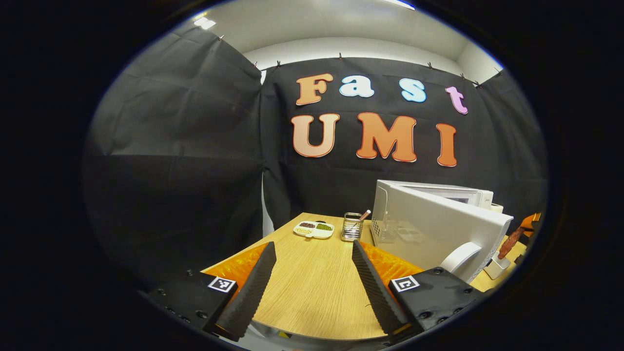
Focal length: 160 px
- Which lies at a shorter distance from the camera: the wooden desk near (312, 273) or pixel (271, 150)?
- The nearer one is the wooden desk near (312, 273).
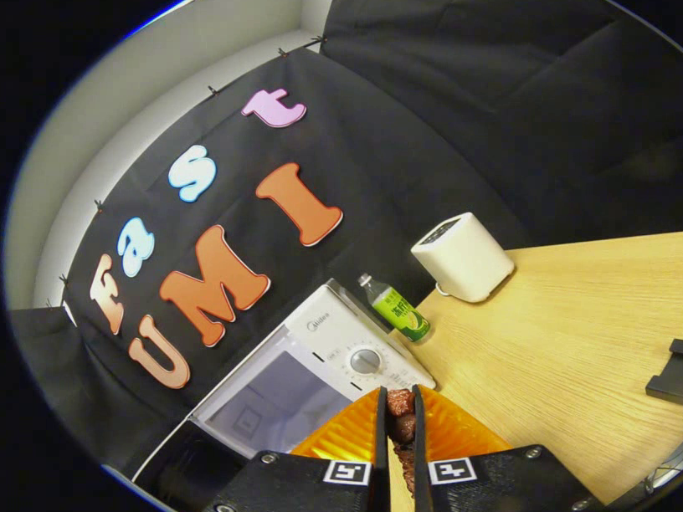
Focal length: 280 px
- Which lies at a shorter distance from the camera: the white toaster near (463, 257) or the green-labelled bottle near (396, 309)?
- The nearer one is the white toaster.
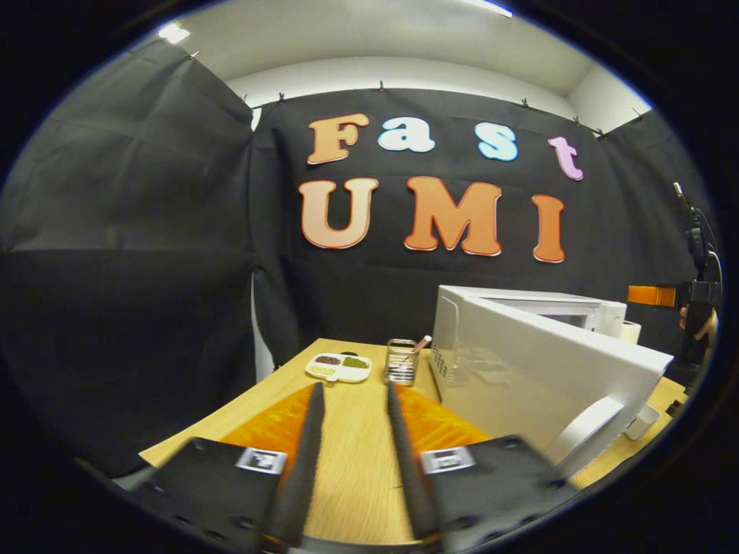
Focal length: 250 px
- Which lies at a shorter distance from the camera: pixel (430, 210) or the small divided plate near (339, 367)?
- The nearer one is the small divided plate near (339, 367).
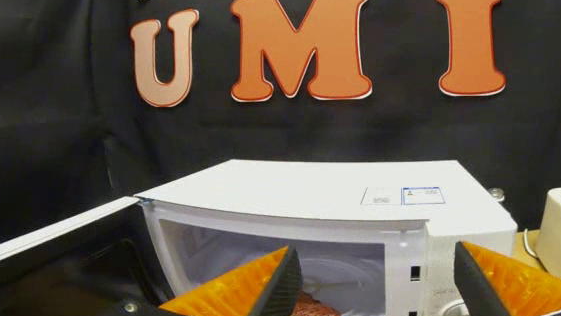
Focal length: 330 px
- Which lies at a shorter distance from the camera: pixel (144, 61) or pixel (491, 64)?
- The nearer one is pixel (491, 64).
